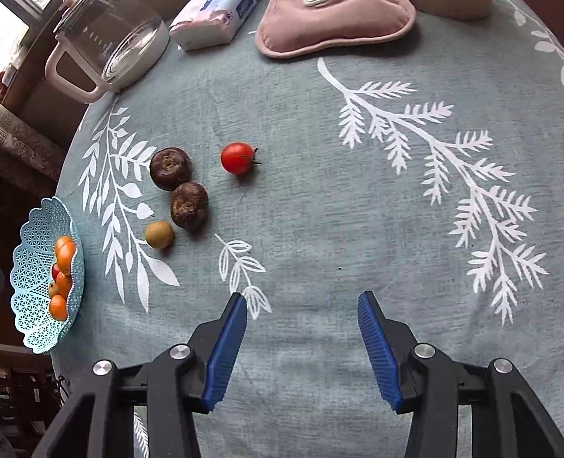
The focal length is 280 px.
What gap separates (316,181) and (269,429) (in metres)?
0.194

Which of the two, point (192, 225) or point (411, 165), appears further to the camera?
point (192, 225)

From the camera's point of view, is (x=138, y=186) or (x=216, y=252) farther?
(x=138, y=186)

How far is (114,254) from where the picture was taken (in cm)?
27.6

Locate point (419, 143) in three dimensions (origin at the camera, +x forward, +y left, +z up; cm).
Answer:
(17.9, -10.1, 6.3)

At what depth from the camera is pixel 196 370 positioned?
0.237ft

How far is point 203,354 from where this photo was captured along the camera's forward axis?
3.09 inches

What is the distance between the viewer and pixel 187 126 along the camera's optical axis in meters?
0.273

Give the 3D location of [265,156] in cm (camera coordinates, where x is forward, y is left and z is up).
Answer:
(22.7, 1.4, 6.1)

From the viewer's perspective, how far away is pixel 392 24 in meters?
0.186

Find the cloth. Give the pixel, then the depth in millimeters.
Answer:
(350, 223), 187 millimeters

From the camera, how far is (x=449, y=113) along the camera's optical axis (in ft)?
0.574

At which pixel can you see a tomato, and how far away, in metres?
(238, 158), 0.214 metres

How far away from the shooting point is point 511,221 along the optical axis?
143 millimetres

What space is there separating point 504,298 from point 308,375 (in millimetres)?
146

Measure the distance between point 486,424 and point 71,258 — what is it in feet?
1.215

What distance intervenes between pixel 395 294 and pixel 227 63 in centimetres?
29.5

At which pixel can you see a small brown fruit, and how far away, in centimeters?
(159, 234), 23.0 centimeters

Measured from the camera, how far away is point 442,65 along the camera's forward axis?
18.4cm

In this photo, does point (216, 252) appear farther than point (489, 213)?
Yes
